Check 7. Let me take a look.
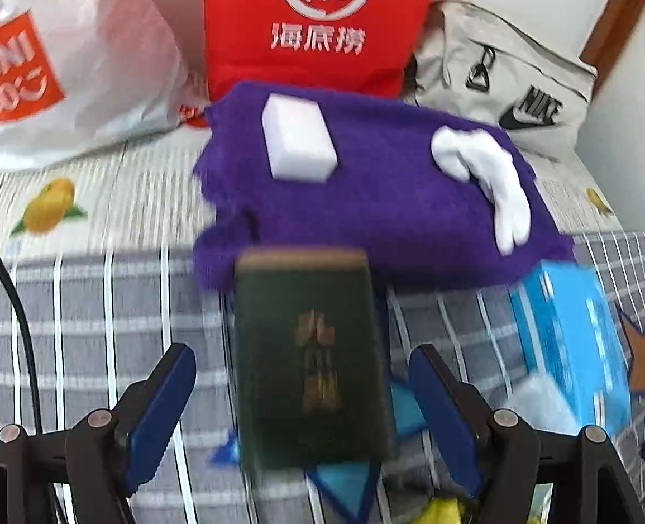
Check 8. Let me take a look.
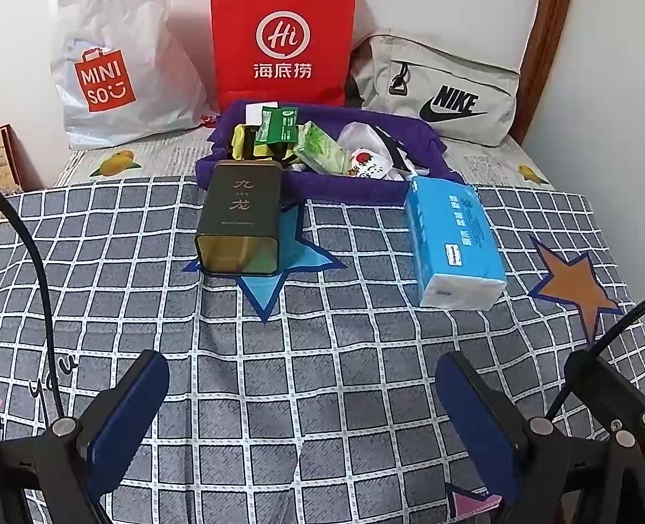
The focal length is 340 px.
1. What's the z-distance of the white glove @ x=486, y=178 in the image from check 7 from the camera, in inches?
~11.9 inches
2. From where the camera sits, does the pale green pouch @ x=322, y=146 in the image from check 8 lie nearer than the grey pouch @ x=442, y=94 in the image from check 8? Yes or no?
yes
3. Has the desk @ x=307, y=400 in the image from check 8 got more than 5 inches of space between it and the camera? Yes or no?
yes
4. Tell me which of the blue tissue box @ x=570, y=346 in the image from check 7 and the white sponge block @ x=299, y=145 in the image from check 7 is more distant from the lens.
the white sponge block
